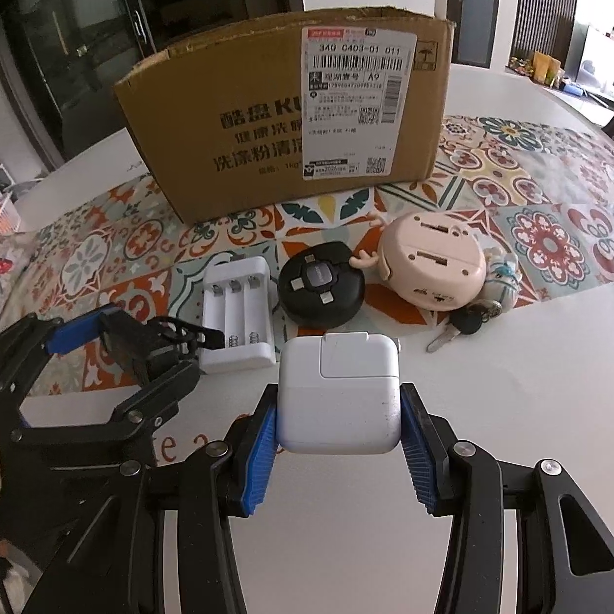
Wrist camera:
If the box drawn around the white battery charger is expanded until it covers the key at x=458, y=329 too, which vertical edge of the box stays where it was, the left or right one? Answer: left
Sorting items by how far they are from the camera, farthest first, does the round pink toy come after the white power adapter? Answer: no
If the items were listed from top to bottom as they appear in the image, would the white power adapter come after the round pink toy? Answer: yes
Which way should the wrist shift in the image, left or right, to go from hovering above the white power adapter to hovering above the white battery charger? Answer: left
Should the photographer's focus distance for the white power adapter be set farther or nearer compared with that for the white battery charger? Answer: nearer
A gripper sweeps horizontally across the image from the right edge to the left edge. Which does it pass first, the round black gadget or the key at x=458, y=329? Answer: the key
